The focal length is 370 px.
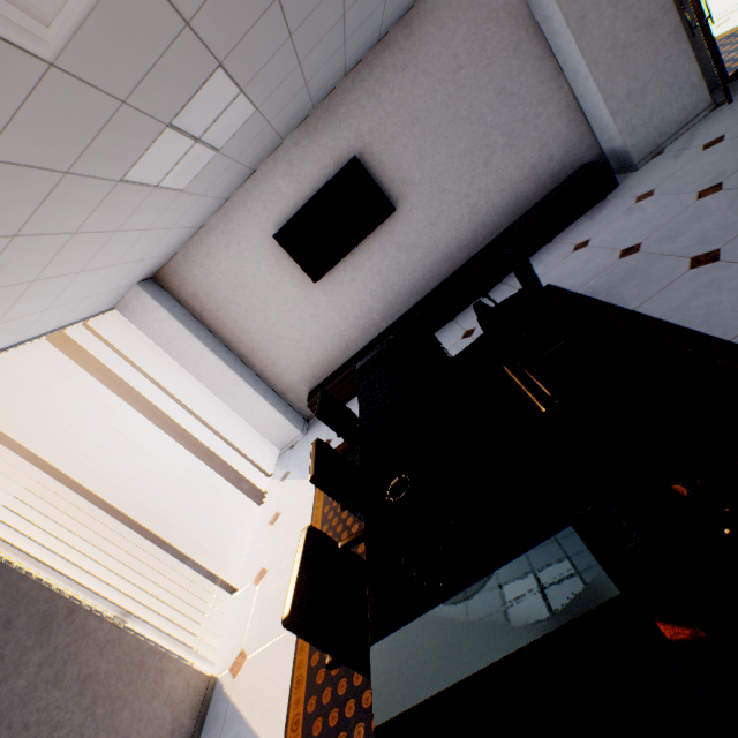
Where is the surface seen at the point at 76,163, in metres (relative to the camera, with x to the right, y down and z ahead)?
(-1.59, -1.12, 2.01)

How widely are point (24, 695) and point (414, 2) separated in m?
6.58

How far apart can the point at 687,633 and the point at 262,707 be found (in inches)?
96.9

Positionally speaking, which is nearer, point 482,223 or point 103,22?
point 103,22

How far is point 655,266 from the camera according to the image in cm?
292

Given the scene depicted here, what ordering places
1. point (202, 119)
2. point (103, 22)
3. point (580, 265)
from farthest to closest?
point (580, 265), point (202, 119), point (103, 22)

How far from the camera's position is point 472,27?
13.7 feet

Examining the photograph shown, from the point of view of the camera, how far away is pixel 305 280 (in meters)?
5.12

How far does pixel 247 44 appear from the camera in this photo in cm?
231

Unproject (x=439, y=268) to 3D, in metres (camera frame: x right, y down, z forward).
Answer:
(0.99, -1.41, 5.15)

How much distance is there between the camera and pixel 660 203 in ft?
11.6

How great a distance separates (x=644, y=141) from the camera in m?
4.33

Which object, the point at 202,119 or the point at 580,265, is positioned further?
the point at 580,265

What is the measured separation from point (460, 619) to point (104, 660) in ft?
8.73

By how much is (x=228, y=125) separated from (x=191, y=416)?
3781 millimetres

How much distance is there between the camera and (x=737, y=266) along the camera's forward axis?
2371mm

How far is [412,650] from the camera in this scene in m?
1.17

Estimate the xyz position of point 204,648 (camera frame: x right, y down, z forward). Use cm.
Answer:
(-147, 251, 331)

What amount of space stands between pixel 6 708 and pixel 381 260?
500 cm

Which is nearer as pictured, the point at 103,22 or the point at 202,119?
the point at 103,22

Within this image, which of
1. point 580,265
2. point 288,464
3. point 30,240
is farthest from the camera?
point 288,464

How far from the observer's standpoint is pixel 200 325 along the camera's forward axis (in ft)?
17.0

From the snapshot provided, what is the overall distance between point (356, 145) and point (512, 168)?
201 cm
